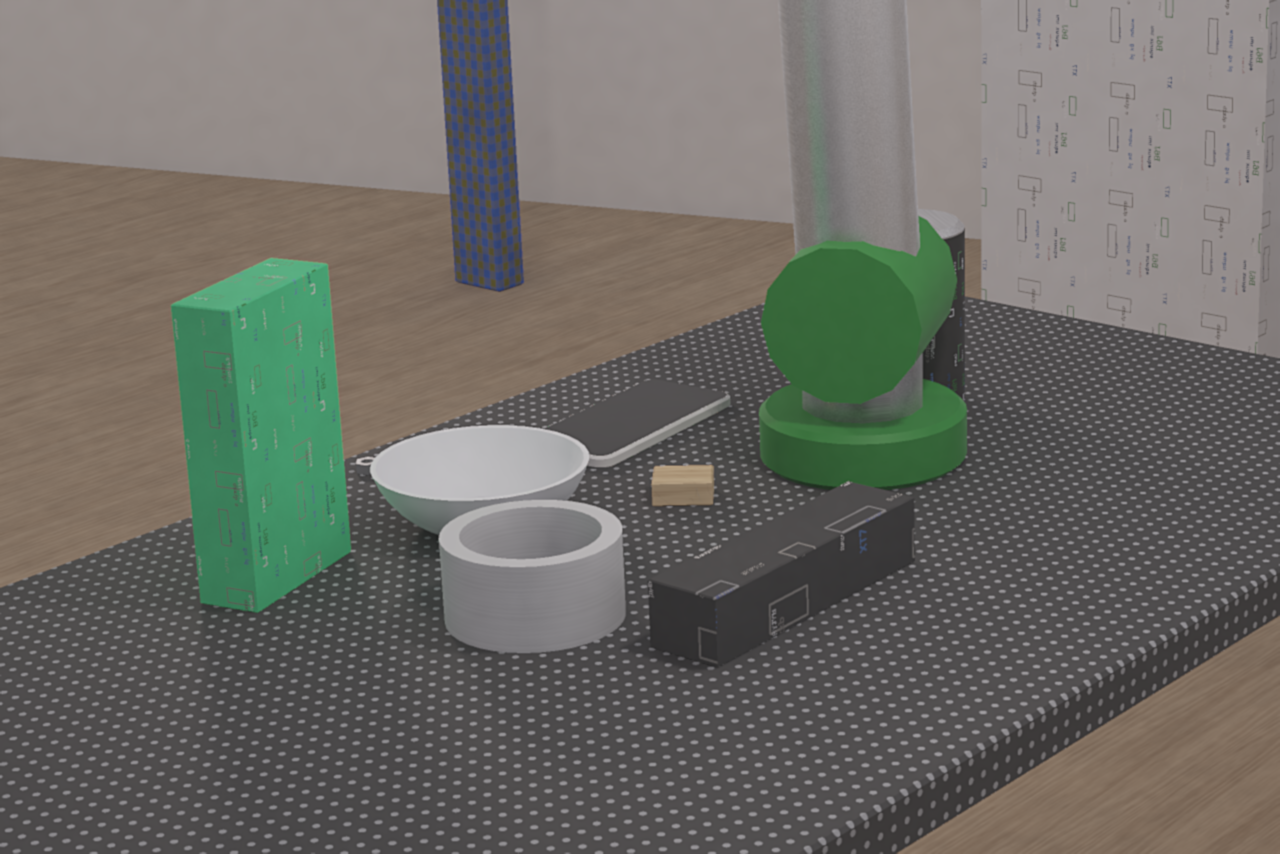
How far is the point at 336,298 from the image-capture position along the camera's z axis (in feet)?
15.962

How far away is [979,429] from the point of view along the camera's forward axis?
67.97 inches

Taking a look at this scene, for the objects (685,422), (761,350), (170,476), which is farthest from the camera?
(170,476)

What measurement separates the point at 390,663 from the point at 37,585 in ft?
0.800

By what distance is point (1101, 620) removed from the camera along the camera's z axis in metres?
1.437

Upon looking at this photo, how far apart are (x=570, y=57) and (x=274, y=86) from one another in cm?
69.5

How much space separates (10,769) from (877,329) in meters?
0.565

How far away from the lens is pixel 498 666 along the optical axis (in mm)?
1414

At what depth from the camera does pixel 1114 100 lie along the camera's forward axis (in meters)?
3.357

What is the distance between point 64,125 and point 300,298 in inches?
180.22

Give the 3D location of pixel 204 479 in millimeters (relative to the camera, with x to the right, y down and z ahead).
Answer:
(-234, 28, 1480)

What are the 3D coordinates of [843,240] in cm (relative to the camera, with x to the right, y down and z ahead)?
(11.8, -10.8, 160.6)

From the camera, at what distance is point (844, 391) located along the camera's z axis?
162.0 centimetres

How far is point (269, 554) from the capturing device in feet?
4.910

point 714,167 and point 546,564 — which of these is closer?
point 546,564

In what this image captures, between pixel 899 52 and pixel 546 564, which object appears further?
pixel 899 52

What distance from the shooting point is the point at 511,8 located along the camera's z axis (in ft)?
17.520
